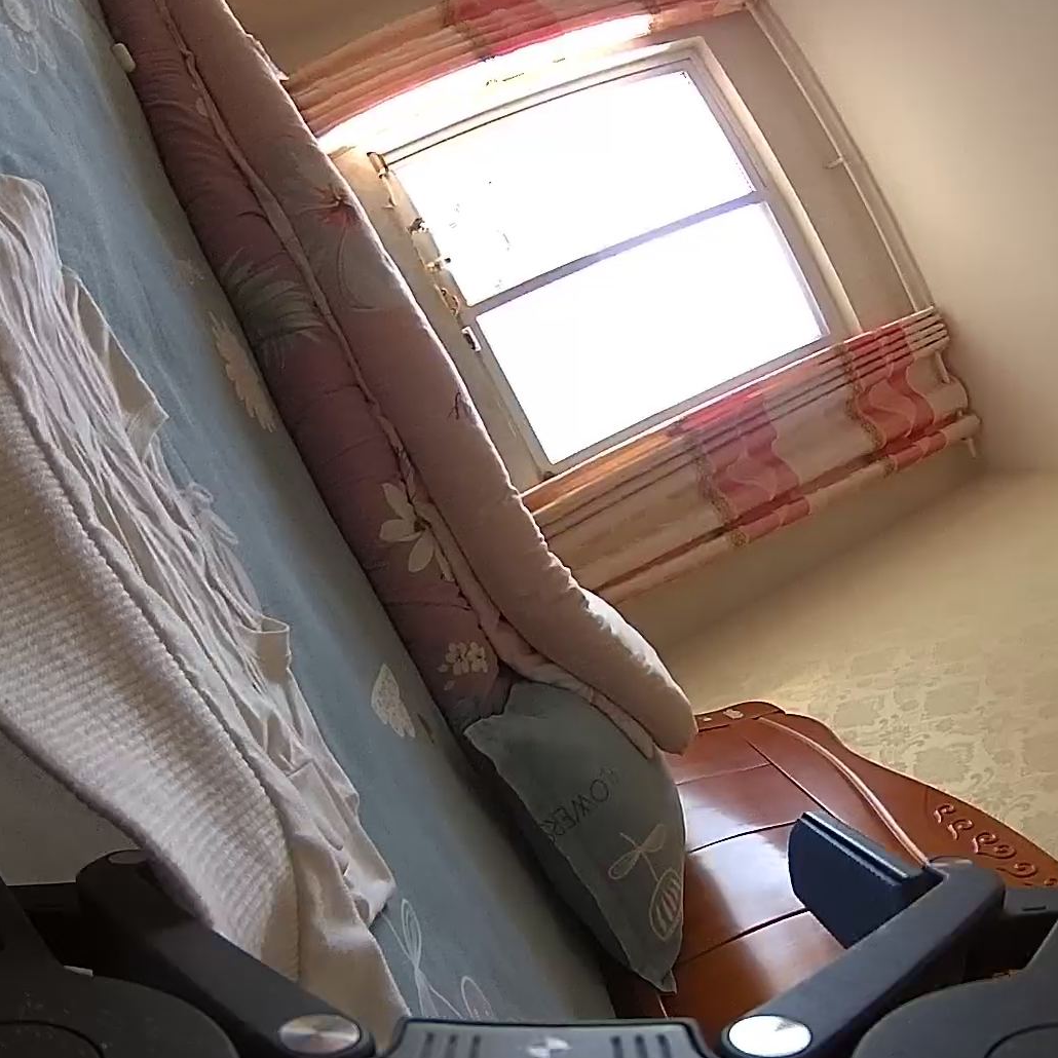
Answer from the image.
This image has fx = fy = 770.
true length of the grey-green pillow at 604,809 (inches): 16.5
